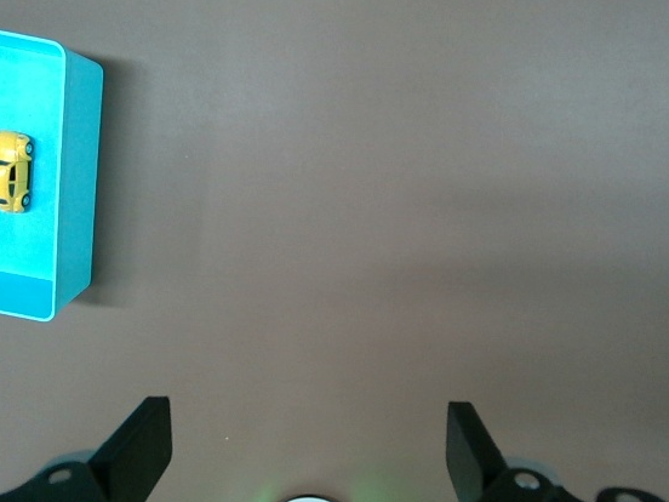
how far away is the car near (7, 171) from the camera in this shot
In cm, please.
around 59.0 cm
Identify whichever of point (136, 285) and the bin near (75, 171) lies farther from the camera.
point (136, 285)
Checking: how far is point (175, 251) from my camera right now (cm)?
around 64.7 cm
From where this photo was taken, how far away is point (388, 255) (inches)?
around 25.2 in
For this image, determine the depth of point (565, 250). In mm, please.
around 632 mm
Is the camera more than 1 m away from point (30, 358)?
no
